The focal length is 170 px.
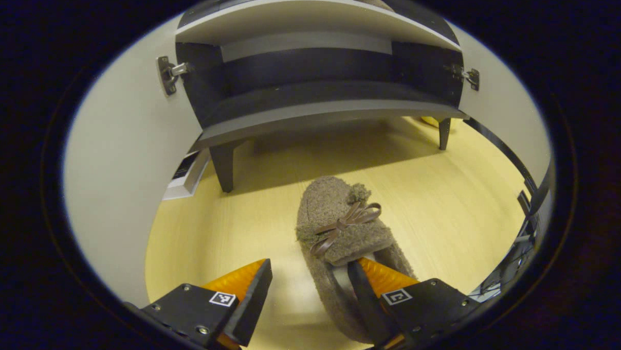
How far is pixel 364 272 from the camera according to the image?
0.354 feet

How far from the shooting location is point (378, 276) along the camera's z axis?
0.098 meters

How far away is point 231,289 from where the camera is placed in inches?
3.10

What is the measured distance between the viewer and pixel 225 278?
0.091 m

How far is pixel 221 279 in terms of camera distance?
88 millimetres
